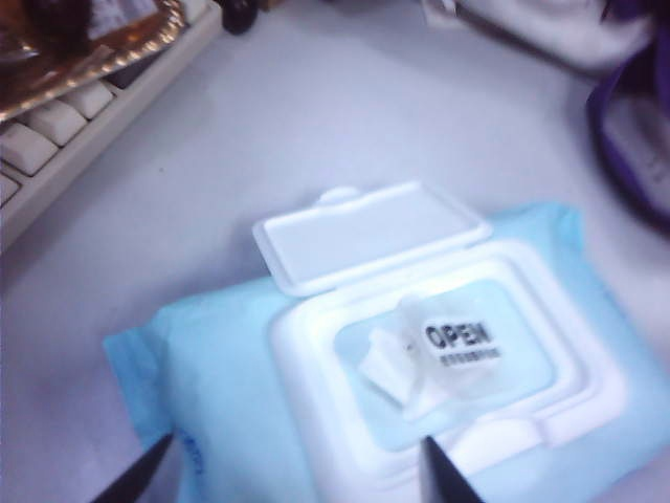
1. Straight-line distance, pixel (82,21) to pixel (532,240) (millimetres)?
221mm
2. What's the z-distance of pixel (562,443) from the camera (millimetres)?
163mm
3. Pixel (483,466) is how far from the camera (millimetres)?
155mm
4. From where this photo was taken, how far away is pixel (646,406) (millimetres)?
176mm
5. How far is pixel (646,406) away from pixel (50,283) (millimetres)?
251mm
